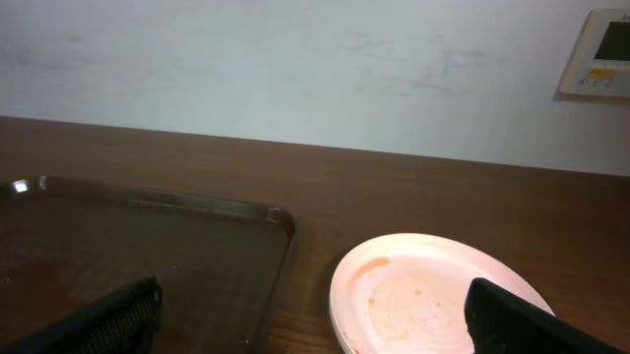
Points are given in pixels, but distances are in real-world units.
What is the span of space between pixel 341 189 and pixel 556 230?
0.297 m

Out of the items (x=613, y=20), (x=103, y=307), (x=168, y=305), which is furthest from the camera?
(x=613, y=20)

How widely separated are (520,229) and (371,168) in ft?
0.779

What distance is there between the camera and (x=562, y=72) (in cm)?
52.3

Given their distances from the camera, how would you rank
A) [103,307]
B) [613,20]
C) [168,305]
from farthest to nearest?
[613,20] > [168,305] > [103,307]

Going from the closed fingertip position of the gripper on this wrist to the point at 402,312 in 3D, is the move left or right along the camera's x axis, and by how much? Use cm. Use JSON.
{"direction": "right", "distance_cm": 8.2}

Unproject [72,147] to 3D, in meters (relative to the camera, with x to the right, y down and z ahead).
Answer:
(-0.437, -0.052, 0.577)

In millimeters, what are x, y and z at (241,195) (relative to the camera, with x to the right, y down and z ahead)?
(-102, 28, 461)

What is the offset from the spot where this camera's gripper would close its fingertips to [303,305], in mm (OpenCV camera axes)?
(-8, 87, 204)

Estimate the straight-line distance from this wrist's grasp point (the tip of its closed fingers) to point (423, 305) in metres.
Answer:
0.244

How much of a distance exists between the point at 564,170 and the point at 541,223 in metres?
0.237

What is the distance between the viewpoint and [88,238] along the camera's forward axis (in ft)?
1.186

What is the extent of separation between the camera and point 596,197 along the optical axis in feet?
1.684

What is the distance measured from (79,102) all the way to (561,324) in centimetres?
82.1

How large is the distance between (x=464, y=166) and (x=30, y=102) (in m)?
0.895

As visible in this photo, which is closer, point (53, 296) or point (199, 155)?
point (53, 296)

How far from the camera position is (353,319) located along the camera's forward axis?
0.274 m

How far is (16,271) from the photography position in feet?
1.032

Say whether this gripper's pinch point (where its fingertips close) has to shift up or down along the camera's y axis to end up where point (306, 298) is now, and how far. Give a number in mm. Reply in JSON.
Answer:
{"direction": "down", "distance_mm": 83}

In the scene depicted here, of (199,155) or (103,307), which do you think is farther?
(199,155)

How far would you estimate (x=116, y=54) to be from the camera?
1.970ft

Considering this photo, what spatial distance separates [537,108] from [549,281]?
344 mm

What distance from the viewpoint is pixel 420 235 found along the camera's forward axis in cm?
35.2

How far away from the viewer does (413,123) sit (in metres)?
0.594

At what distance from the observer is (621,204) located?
0.495 meters

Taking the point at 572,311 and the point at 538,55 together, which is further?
the point at 538,55

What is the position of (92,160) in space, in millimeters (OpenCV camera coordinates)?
(-371, -25, 534)
